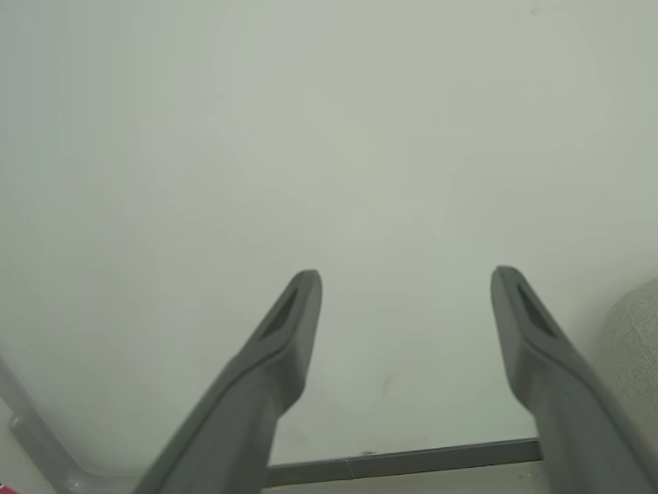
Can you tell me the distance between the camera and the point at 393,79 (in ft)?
1.392

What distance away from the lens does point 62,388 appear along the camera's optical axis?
2.390 feet

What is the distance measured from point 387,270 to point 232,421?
0.454m

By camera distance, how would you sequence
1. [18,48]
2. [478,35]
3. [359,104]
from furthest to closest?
1. [18,48]
2. [359,104]
3. [478,35]

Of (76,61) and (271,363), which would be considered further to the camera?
(76,61)

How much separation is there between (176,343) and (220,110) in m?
0.341

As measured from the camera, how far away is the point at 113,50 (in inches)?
18.90

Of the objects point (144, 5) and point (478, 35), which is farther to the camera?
point (144, 5)

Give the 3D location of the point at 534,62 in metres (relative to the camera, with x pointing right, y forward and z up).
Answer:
(0.191, 0.385, 0.173)

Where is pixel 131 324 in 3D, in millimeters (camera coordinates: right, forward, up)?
(-277, 642, -111)

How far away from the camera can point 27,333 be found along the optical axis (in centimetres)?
69.1

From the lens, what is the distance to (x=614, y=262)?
0.445 m

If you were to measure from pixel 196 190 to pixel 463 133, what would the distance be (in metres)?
0.311

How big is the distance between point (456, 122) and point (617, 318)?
24.8 cm

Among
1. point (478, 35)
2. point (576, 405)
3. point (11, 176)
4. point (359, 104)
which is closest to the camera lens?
point (576, 405)

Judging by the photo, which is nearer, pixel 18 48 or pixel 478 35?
pixel 478 35

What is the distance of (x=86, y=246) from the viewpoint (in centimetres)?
60.0

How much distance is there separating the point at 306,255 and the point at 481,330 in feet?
0.782

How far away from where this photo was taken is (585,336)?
19.29 inches

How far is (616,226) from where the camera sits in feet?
1.405

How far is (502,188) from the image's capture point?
44.2 cm

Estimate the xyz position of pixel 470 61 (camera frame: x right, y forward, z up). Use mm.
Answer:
(134, 399, 176)

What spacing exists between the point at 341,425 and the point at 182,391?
24.9 centimetres
